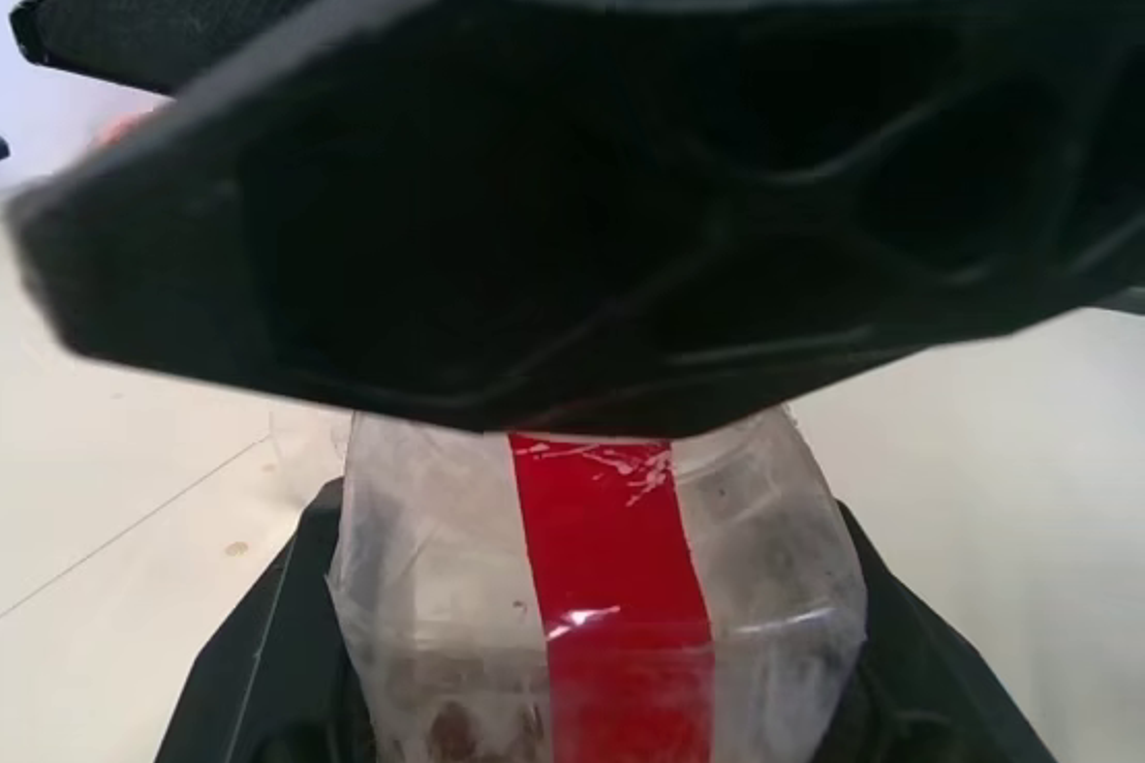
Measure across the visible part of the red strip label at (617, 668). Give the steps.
Real size ≈ 1.1 cm
Edges: (550, 676), (712, 658)
Size in pixels = sqrt((712 - 550)^2 + (676 - 658)^2) = 163 px
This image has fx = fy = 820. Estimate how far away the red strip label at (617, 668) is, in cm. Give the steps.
Distance = focal length * real size / size in pixels = 820 * 1.1 / 163 = 5.5 cm
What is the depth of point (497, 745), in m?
0.061
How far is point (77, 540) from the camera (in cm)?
29.0
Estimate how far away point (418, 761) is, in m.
0.063
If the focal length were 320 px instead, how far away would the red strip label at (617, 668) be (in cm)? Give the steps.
Distance = focal length * real size / size in pixels = 320 * 1.1 / 163 = 2.2 cm
